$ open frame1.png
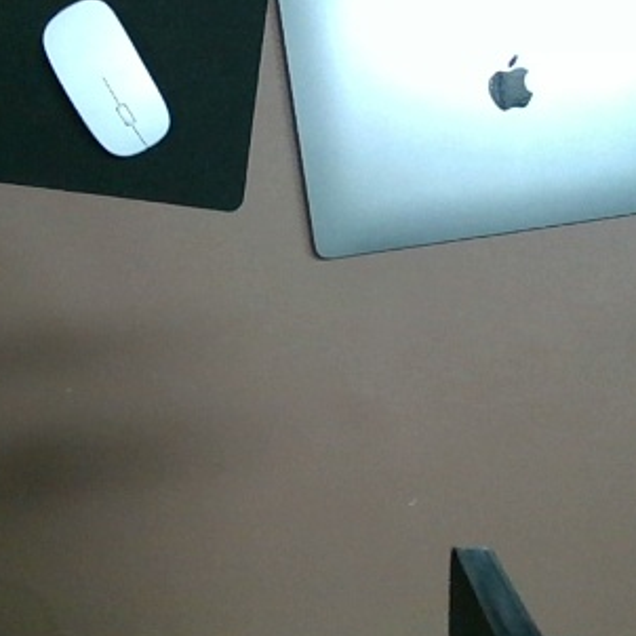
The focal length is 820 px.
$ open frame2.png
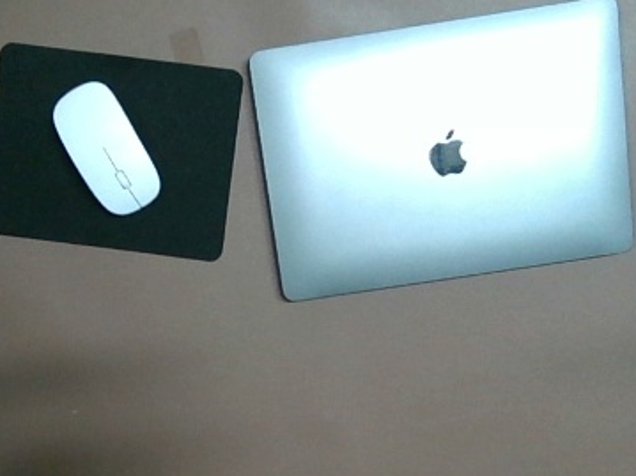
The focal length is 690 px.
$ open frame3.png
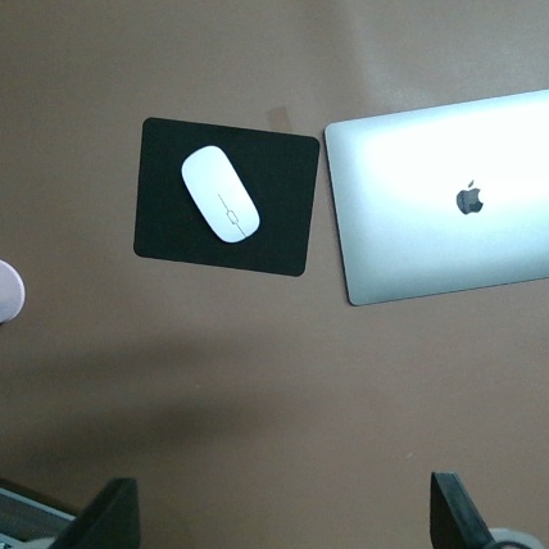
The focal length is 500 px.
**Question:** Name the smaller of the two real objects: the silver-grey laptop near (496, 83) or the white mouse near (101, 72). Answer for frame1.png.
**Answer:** the white mouse

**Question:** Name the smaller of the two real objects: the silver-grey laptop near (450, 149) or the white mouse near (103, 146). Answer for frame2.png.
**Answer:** the white mouse

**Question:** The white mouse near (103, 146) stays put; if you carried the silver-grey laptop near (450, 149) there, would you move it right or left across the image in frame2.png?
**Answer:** left

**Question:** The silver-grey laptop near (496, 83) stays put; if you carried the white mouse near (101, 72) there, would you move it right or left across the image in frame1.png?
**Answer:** right

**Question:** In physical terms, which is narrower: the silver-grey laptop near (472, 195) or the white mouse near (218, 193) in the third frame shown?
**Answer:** the white mouse

